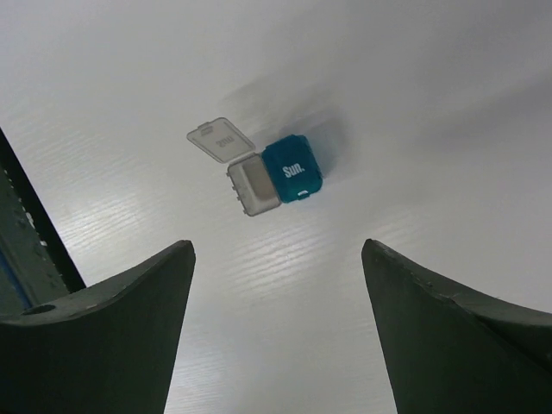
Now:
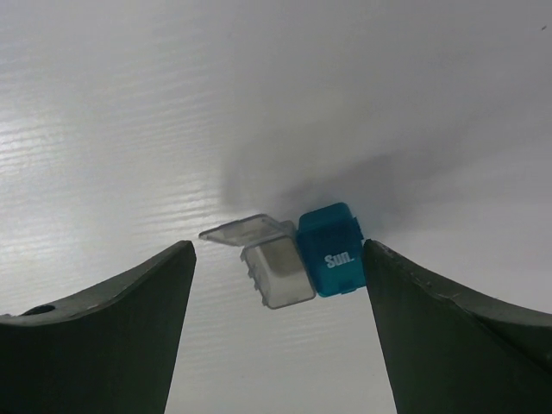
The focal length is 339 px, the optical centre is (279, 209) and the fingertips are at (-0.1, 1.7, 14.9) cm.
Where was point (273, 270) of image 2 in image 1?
[256, 193]
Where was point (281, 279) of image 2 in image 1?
[261, 201]
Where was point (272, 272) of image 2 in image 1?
[255, 195]
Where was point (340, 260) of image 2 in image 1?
[294, 171]
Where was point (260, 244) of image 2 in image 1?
[240, 163]
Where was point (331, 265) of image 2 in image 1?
[288, 175]
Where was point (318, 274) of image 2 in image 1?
[281, 185]
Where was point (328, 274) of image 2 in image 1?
[287, 184]
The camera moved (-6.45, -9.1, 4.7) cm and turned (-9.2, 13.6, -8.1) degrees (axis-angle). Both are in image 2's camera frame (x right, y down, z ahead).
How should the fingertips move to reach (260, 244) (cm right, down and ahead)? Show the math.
In image 1: (240, 163)
Lens distortion: small
With the camera's turn undone = (240, 163) rotated by (9.2, -13.6, 8.1) degrees = (163, 90)
Parallax in y = 90 - 244 = -154 px
Pixels from centre = 90 - 209 = -119 px
Depth = (focal length * move down - pixels from centre * move ahead) / parallax = (339 * (-9.1) - (-119) * 4.7) / (-154) = (-3084.9 - (-559.3)) / (-154) = -2525.6 / (-154) = 16.4 cm
Right of the camera = (x - centre x) * depth / focal length = (260 - 279) * 16.4 / 339 = -0.9 cm
Down from the camera = (y - centre y) * depth / focal length = (244 - 209) * 16.4 / 339 = 1.7 cm
Offset = (right, down, depth) - fingertips = (-0.9, 1.7, 16.4) - (-0.1, 1.7, 14.9) = (-0.8, 0.0, 1.5) cm
Between the fingers? maybe
